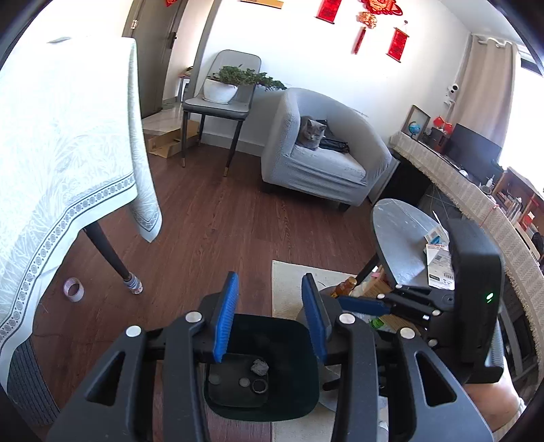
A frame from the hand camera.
> depth check: the potted plant at (222, 87) beyond the round grey side table at (398, 234)?
Yes
> depth check: the chair at (217, 105) beyond the surface at (373, 114)?
No
> depth check: the surface at (267, 350) beyond the armchair at (326, 163)?
No
> depth check: the surface at (249, 295) beyond the grey cat at (311, 134)?
No
> depth check: the surface at (338, 140) beyond the surface at (224, 112)?
Yes
> Determine the distance from the surface at (378, 87) to the potted plant at (222, 87). No need to be exact.
It comes to 1.23 m.
> What distance separates the surface at (378, 87) from the camera? No need to be exact.
Maybe 1.26 m.
> Camera-to-surface at (235, 203) range? No need to be exact.
The depth is 1.13 m.
